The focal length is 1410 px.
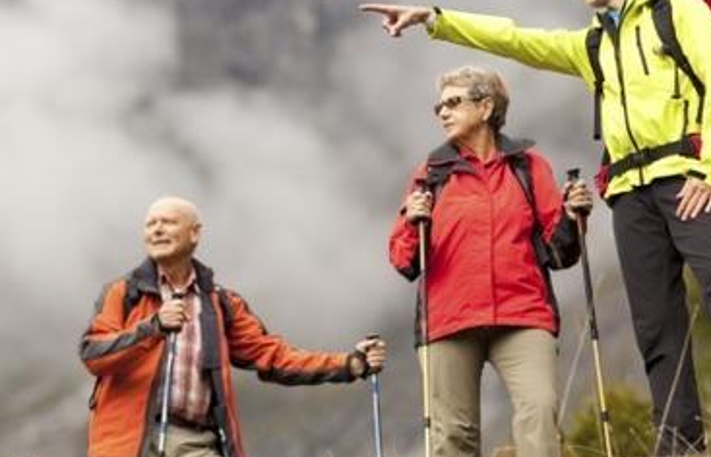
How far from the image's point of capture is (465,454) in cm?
863

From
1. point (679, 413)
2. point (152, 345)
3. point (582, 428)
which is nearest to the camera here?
point (679, 413)

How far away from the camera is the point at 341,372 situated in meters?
9.75

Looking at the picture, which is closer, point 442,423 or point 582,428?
point 442,423

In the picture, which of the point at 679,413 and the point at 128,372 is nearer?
the point at 679,413

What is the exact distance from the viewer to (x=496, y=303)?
8.53 m

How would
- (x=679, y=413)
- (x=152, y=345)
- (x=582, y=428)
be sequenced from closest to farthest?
(x=679, y=413), (x=152, y=345), (x=582, y=428)

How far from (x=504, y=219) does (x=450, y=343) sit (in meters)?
0.84

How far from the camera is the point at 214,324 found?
969cm

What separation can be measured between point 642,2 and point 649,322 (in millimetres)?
1833

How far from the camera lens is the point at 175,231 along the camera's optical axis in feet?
31.7

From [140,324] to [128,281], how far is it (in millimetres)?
580

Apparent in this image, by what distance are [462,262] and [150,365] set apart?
226cm

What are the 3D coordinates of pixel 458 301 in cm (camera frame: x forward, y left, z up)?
(862, -62, -44)

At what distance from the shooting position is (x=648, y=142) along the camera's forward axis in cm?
807

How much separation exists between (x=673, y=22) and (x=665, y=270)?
140cm

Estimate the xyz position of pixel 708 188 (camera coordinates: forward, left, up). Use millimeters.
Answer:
(7691, -1888, 214)

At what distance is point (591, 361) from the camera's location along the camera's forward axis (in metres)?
9.14

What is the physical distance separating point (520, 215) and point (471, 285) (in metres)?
0.56

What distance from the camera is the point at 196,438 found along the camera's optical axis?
9405mm

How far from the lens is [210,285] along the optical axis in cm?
994

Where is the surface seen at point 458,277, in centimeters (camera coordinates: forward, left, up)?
(868, -63, -30)

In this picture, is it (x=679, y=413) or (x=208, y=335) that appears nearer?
(x=679, y=413)
